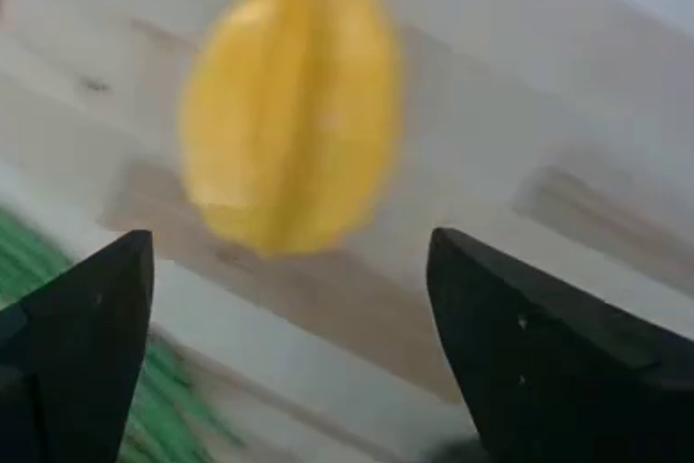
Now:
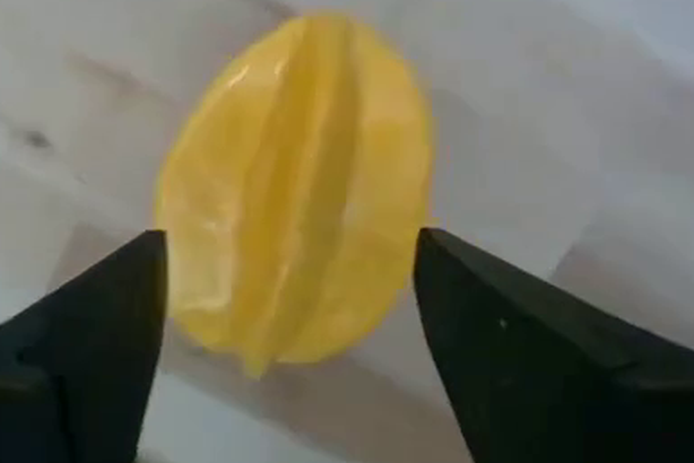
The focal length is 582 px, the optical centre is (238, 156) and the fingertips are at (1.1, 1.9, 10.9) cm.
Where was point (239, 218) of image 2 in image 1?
[245, 133]
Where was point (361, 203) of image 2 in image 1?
[339, 116]
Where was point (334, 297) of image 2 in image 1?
[324, 192]
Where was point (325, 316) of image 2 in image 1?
[318, 209]
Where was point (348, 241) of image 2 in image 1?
[332, 148]
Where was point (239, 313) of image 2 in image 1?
[248, 210]
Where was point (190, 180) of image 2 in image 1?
[208, 101]
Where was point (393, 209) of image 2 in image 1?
[365, 120]
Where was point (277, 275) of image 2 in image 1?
[275, 176]
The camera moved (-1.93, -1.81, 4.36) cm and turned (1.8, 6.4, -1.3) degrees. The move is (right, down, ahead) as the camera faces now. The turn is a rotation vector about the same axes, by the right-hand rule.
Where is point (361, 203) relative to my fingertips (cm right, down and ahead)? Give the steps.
Same point in image 1: (339, 116)
Lens distortion: small
With the camera's turn undone = (339, 116) rotated by (-1.8, -6.4, 1.3) degrees = (274, 136)
Disparity in x = 274 - 361 = -87 px
Pixels from centre = 274 - 238 = 36 px
Depth = (focal length * move right - pixels from centre * move ahead) / disparity = (582 * (-1.93) - 36 * 4.36) / (-87) = (-1123.26 - 156.96) / (-87) = -1280.22 / (-87) = 14.7 cm
Right of the camera = (x - centre x) * depth / focal length = (361 - 238) * 14.7 / 582 = 3.1 cm
Down from the camera = (y - centre y) * depth / focal length = (203 - 156) * 14.7 / 582 = 1.2 cm
From the fingertips = (right, down, depth) - fingertips = (3.1, 1.2, 14.7) - (1.1, 1.9, 10.9) = (2.0, -0.7, 3.8) cm
Is that point where the fingertips would close? no
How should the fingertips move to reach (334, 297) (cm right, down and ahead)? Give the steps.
Same point in image 1: (324, 192)
Lens distortion: small
With the camera's turn undone = (324, 192) rotated by (-1.8, -6.4, 1.3) degrees = (257, 211)
Disparity in y = 211 - 297 = -86 px
Pixels from centre = 211 - 156 = 55 px
Depth = (focal length * move down - pixels from centre * move ahead) / disparity = (582 * (-1.81) - 55 * 4.36) / (-86) = (-1053.42 - 239.8) / (-86) = -1293.22 / (-86) = 15.0 cm
Right of the camera = (x - centre x) * depth / focal length = (334 - 238) * 15.0 / 582 = 2.5 cm
Down from the camera = (y - centre y) * depth / focal length = (297 - 156) * 15.0 / 582 = 3.6 cm
From the fingertips = (right, down, depth) - fingertips = (2.5, 3.6, 15.0) - (1.1, 1.9, 10.9) = (1.4, 1.7, 4.1) cm
Is that point where the fingertips would close? no
